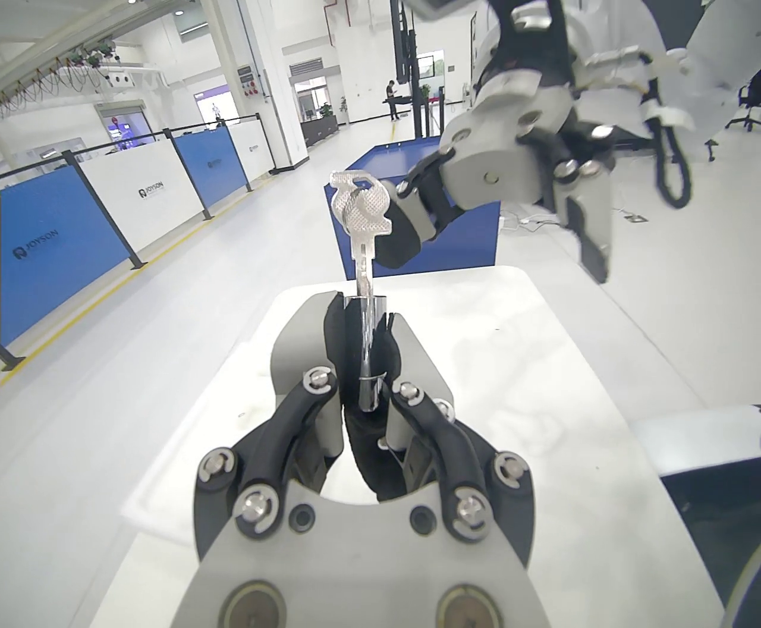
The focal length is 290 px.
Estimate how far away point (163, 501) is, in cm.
31.4
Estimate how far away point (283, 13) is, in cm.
504.7
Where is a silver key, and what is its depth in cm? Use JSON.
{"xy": [358, 208], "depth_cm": 11.2}
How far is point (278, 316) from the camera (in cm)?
66.0
